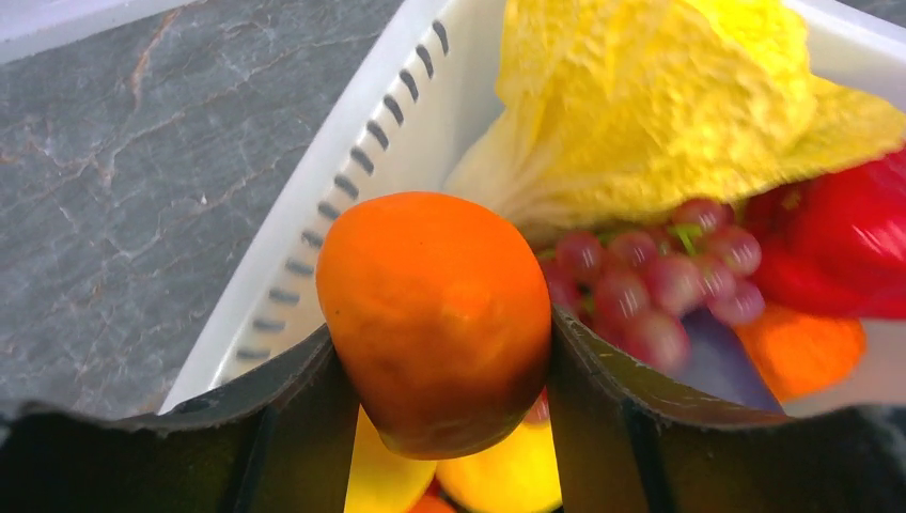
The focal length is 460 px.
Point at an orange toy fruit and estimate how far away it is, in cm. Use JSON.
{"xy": [432, 288], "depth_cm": 9.9}
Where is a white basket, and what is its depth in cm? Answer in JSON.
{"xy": [417, 107], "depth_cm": 18.9}
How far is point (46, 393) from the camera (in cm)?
30.6
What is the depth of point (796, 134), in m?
0.171
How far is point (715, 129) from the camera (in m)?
0.130
